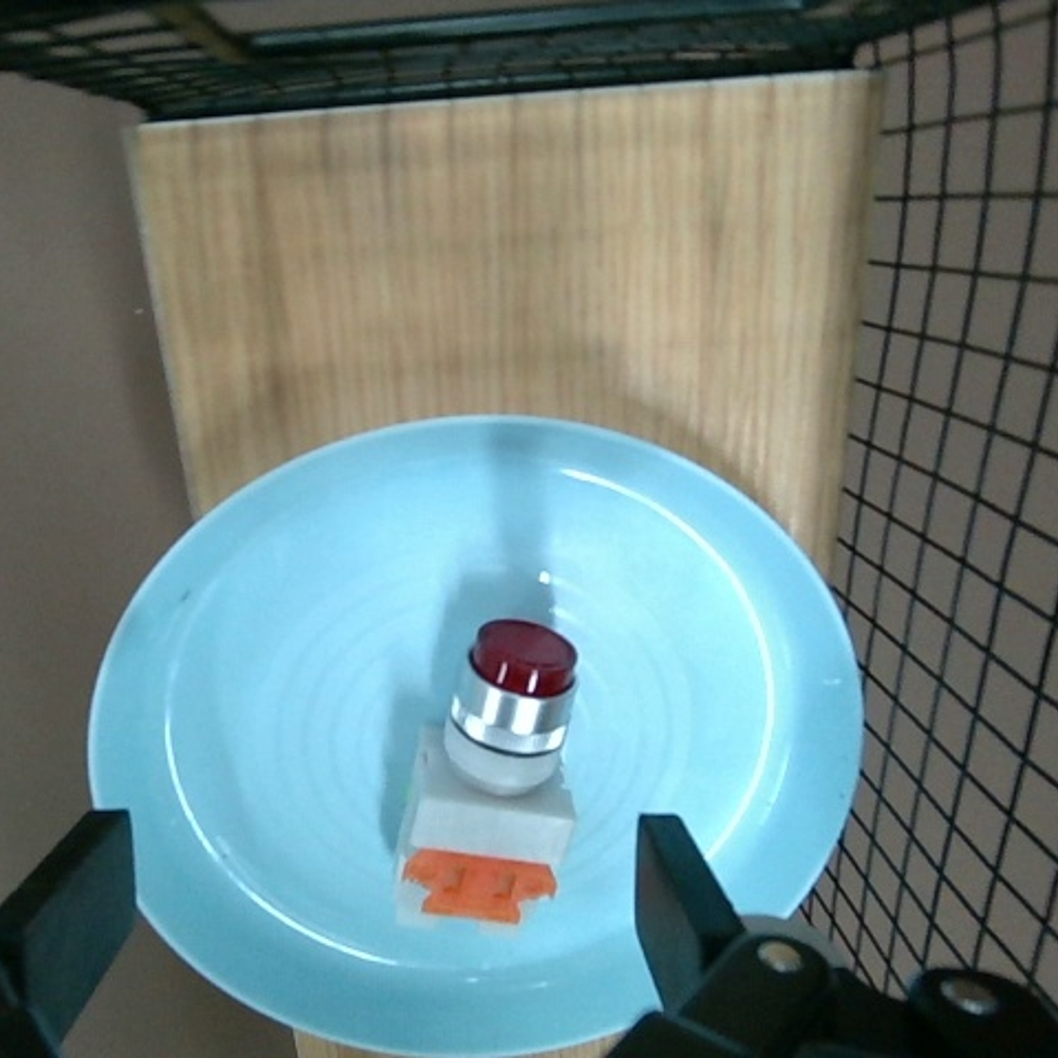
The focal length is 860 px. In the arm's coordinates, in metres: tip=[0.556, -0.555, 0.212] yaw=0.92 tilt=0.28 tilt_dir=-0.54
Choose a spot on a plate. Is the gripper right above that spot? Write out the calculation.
Plate: at (283, 660)
Where the gripper would land: (390, 702)
Error right in the image ≈ -0.026 m
Error up in the image ≈ 0.013 m
Image right, in the arm's axes = (cos(yaw), sin(yaw)) = (cos(0.92), sin(0.92)) = (0.606, 0.796)
Image up, in the arm's axes = (-sin(yaw), cos(yaw)) = (-0.796, 0.606)
Move = error right × image right + error up × image up = -0.026 × (0.606, 0.796) + 0.013 × (-0.796, 0.606) = (-0.026, -0.013) m
Goal = tip + move = (0.556, -0.555) + (-0.026, -0.013) = (0.530, -0.568) m
Length of the move = √((-0.026)² + (-0.013)²) = 0.029 m
Lined up (within 0.02 m)? 0.029 ≥ 0.02, so no
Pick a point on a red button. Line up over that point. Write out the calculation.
Red button: at (516, 655)
Where the gripper would land: (390, 702)
Error right in the image ≈ 0.030 m
Error up in the image ≈ 0.024 m
Image right, in the arm's axes = (cos(yaw), sin(yaw)) = (cos(0.92), sin(0.92)) = (0.606, 0.796)
Image up, in the arm's axes = (-sin(yaw), cos(yaw)) = (-0.796, 0.606)
Move = error right × image right + error up × image up = 0.030 × (0.606, 0.796) + 0.024 × (-0.796, 0.606) = (-0.001, 0.038) m
Goal = tip + move = (0.556, -0.555) + (-0.001, 0.038) = (0.555, -0.517) m
Length of the move = √((-0.001)² + 0.038²) = 0.038 m
Lined up before moving (within 0.02 m)? 0.038 ≥ 0.02, so no
